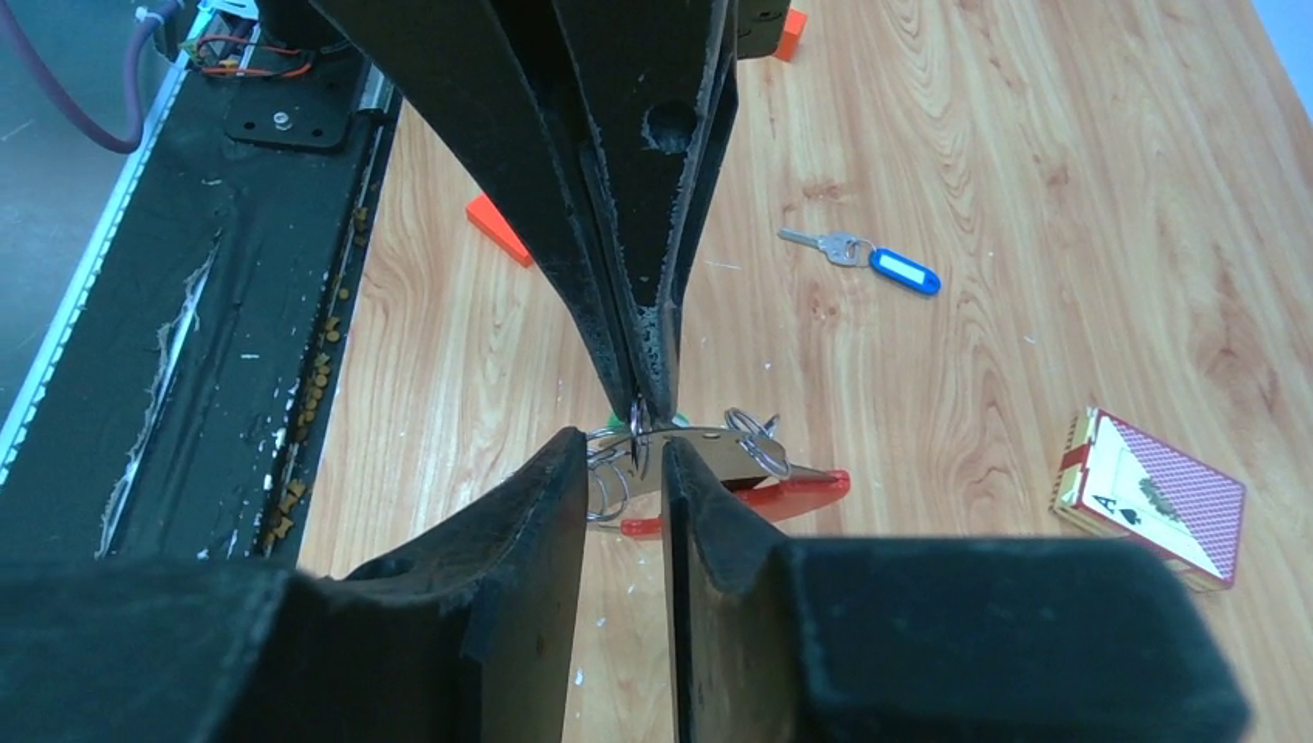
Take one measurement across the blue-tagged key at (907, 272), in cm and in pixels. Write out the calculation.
Real span: about 4.9 cm
Edges: (870, 254), (939, 288)
Span in the image = sqrt((939 - 870)^2 + (288 - 254)^2) = 77 px
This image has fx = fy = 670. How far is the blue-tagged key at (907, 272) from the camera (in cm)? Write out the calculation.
Distance = focal length * real span / span in the image = 670 * 4.9 / 77 = 42.6 cm
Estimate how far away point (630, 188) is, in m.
0.101
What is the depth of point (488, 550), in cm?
8.4
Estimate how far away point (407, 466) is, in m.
0.340
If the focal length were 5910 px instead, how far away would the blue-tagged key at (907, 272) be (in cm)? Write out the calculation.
Distance = focal length * real span / span in the image = 5910 * 4.9 / 77 = 376.1 cm
